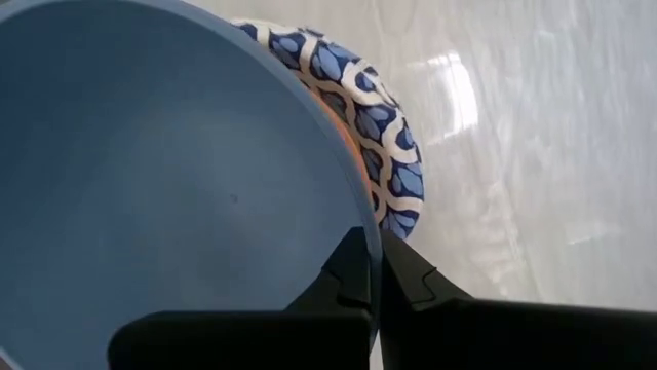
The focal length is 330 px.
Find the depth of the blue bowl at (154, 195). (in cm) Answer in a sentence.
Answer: I'd say 13.5 centimetres.
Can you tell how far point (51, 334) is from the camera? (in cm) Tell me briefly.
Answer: 13.1 centimetres.
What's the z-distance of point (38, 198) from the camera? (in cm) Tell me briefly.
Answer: 12.7 centimetres, roughly.
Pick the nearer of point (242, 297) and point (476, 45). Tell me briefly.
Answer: Going with point (242, 297).
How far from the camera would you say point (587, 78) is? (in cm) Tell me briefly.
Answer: Looks like 23.2 centimetres.
